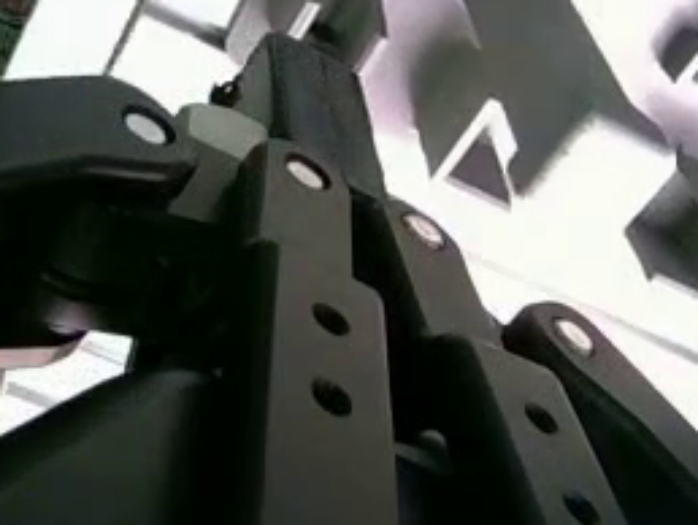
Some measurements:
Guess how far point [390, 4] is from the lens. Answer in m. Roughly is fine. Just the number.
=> 0.37
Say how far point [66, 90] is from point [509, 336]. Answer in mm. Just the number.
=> 57
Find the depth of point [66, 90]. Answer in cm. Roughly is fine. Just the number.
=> 11
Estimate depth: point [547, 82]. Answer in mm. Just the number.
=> 283
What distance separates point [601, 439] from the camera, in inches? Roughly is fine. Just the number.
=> 5
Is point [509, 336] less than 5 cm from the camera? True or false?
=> False.
